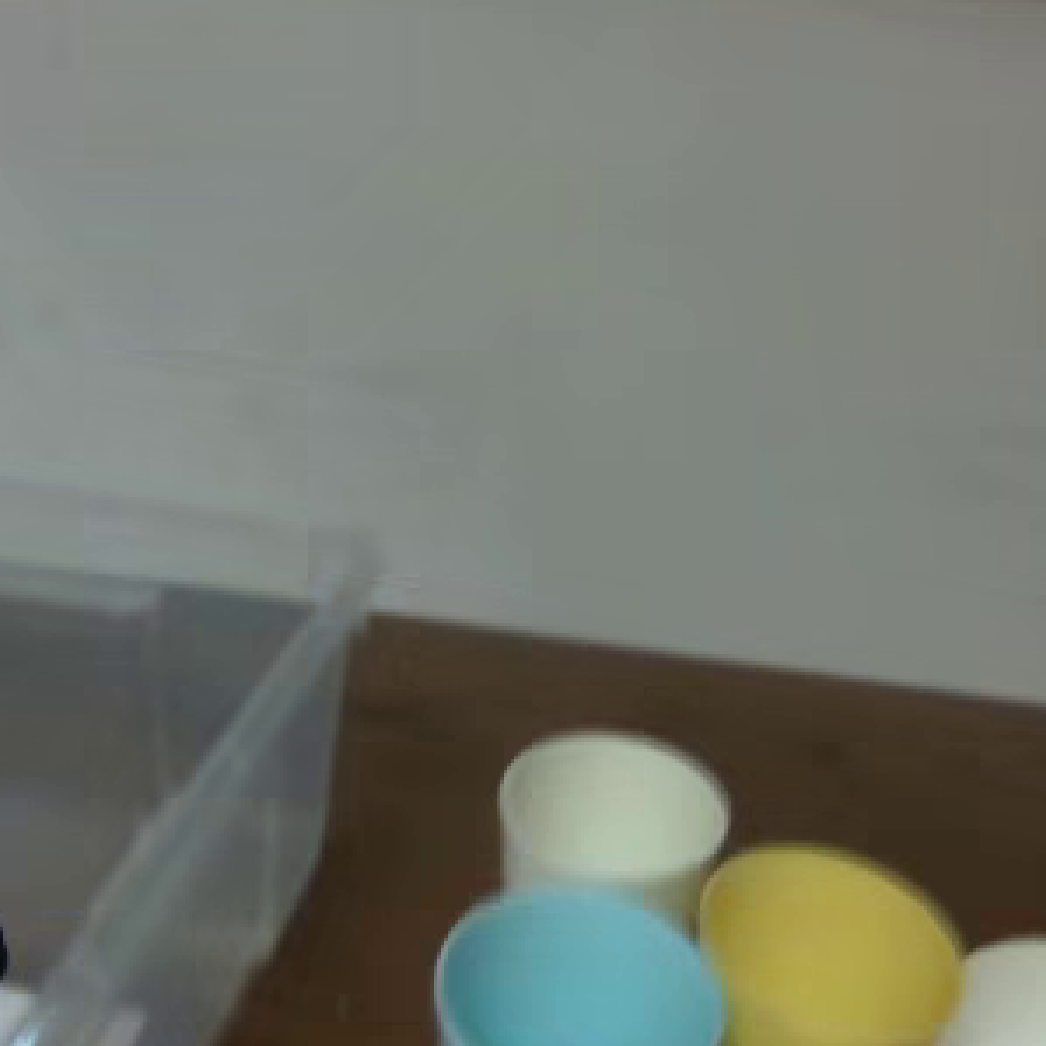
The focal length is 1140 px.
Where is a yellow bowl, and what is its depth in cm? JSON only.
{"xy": [830, 946], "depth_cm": 36.2}
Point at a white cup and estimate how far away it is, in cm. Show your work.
Pixel: (613, 806)
Edge pixels: (502, 794), (717, 843)
Size in pixels = sqrt((717 - 502)**2 + (843 - 794)**2) = 221 px
Real size ~ 7.3 cm
Distance = focal length * real size / size in pixels = 1140 * 7.3 / 221 = 37.7 cm
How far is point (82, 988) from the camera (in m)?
0.227
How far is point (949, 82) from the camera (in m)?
0.516
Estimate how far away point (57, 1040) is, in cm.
21.8
